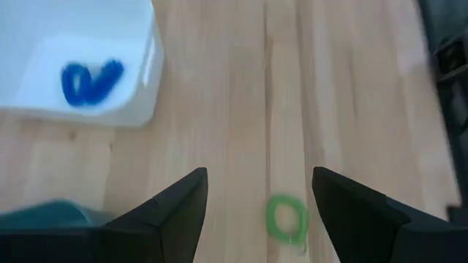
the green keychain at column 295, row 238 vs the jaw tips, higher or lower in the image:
Lower
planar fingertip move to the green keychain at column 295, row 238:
Right: 5.2 centimeters / down: 13.4 centimeters
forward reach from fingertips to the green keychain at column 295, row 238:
10.1 centimeters
